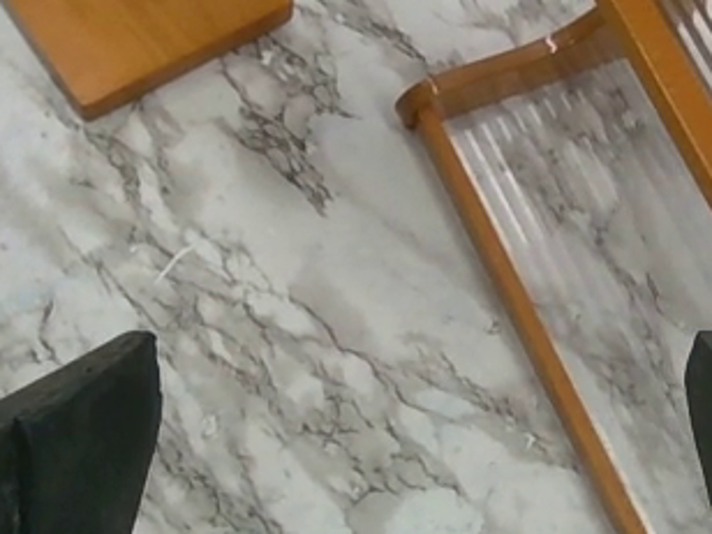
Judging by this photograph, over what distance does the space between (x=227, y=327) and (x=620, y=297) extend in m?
0.203

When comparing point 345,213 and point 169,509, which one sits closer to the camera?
point 169,509

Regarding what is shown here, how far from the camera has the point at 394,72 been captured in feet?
1.620

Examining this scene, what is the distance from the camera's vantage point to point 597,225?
1.582ft

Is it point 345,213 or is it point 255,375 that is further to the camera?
point 345,213

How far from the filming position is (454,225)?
1.549 ft

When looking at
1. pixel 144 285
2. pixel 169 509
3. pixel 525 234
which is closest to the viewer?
pixel 169 509

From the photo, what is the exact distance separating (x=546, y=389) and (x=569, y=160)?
0.131 m

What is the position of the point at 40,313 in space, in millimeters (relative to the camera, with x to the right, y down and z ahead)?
(-142, 21, 433)

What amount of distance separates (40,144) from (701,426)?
0.387 metres

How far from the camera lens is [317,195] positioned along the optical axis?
0.467 metres

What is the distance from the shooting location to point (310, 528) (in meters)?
0.420

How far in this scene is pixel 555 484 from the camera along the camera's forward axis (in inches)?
17.30

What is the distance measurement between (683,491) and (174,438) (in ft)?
0.816

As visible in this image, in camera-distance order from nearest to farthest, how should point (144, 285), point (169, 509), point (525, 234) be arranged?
1. point (169, 509)
2. point (144, 285)
3. point (525, 234)

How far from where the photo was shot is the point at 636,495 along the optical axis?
44.3cm

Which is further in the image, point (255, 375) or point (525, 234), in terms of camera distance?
point (525, 234)

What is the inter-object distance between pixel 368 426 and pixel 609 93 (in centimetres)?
23.4

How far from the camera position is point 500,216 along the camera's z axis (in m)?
0.476

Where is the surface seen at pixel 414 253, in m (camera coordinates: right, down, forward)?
(0.031, -0.007, 0.465)

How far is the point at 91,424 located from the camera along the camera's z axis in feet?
0.409

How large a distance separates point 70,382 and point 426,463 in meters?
0.328

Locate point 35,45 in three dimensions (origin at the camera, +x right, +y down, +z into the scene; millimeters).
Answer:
(-153, -108, 457)
